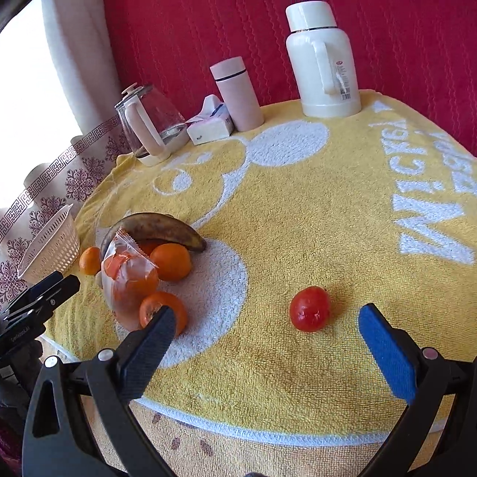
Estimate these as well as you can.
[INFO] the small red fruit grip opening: 1.0 inches
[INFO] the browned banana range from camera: 7.6 inches
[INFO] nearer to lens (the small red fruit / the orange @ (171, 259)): the small red fruit
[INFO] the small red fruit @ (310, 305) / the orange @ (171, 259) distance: 5.1 inches
